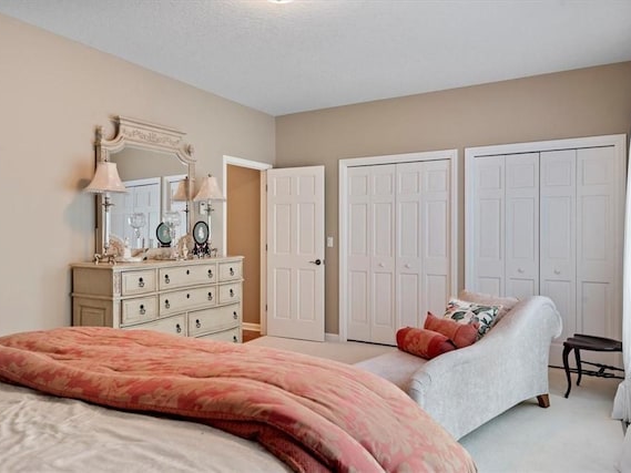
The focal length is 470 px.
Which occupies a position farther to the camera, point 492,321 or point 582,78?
point 582,78

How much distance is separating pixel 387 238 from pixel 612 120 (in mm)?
2333

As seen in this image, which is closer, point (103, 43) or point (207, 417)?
point (207, 417)

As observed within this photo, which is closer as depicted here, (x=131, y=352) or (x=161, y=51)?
(x=131, y=352)

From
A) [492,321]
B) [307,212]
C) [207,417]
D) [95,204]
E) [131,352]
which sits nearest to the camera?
[207,417]

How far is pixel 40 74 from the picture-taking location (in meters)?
3.34

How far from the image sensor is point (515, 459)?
8.45ft

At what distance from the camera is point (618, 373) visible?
4.00 metres

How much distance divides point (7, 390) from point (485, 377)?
2.30 m

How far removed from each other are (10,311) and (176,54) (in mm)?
2270

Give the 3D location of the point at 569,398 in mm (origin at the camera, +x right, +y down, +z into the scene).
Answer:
(1920, 1224, 3524)

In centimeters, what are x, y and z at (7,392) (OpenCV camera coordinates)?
(-92, 47, 141)

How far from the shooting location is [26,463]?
3.01 feet

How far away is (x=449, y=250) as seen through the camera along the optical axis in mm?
4759

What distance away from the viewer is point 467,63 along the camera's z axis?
13.2 ft

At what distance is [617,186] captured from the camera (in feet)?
13.2

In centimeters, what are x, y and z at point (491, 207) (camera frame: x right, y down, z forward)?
(173, -28, 458)

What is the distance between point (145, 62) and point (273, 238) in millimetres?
2467

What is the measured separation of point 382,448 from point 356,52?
3.31m

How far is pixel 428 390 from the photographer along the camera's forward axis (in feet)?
7.46

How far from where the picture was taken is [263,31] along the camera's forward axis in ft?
11.0

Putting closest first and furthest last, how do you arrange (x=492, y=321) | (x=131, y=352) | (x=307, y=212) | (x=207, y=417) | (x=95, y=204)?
(x=207, y=417) → (x=131, y=352) → (x=492, y=321) → (x=95, y=204) → (x=307, y=212)

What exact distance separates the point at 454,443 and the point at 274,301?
4.47 m
